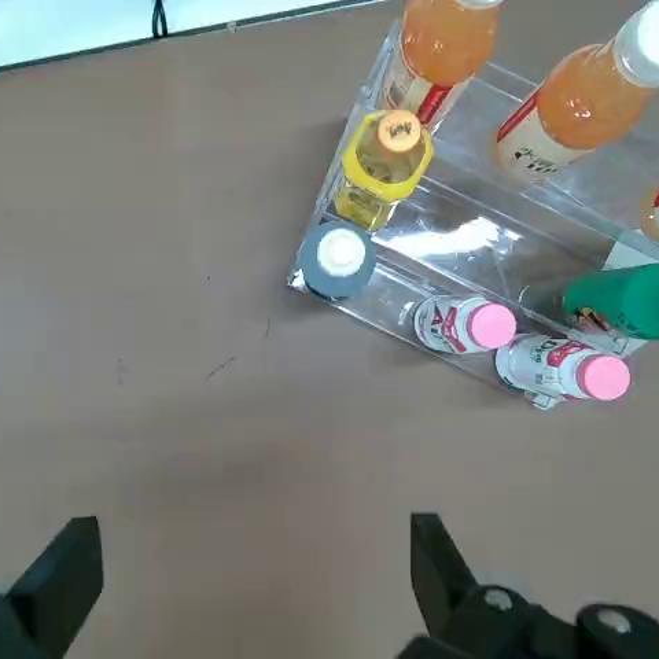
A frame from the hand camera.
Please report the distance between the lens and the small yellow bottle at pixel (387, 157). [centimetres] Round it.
~36 cm
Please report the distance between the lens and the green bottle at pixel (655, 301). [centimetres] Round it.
~42 cm
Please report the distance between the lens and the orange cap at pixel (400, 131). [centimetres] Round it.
~35 cm
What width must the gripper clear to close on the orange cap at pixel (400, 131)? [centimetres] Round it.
~3 cm
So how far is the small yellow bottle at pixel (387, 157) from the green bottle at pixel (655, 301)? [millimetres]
~251 mm
